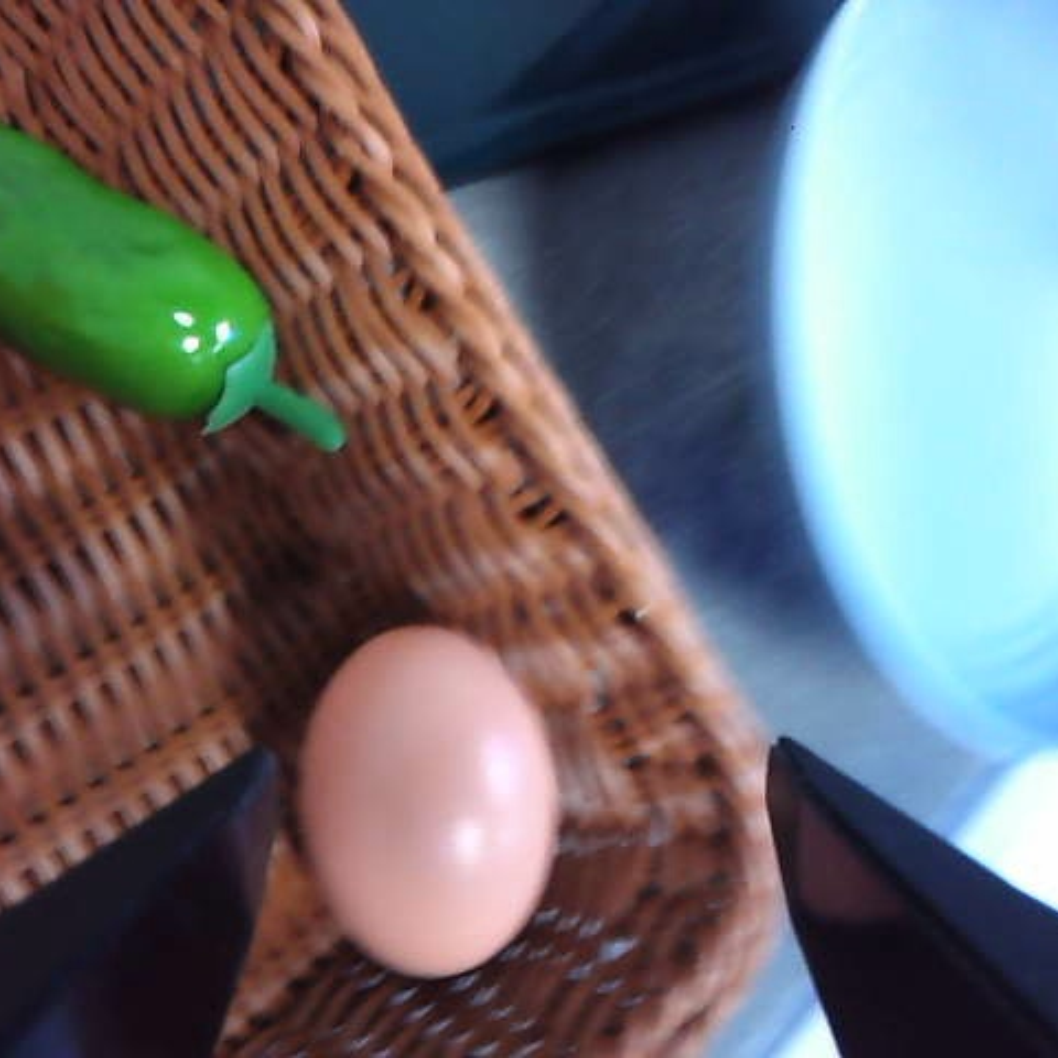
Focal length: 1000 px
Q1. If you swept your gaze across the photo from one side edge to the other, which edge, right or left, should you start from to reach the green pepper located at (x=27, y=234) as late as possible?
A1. Right

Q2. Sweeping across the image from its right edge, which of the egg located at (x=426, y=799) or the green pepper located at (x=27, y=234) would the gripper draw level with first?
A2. The egg

